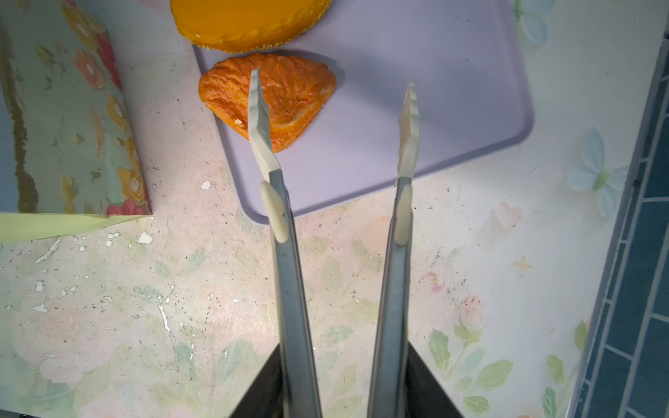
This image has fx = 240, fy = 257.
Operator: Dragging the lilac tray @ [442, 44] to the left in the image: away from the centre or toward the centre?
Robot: toward the centre
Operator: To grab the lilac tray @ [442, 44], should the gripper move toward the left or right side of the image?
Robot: right
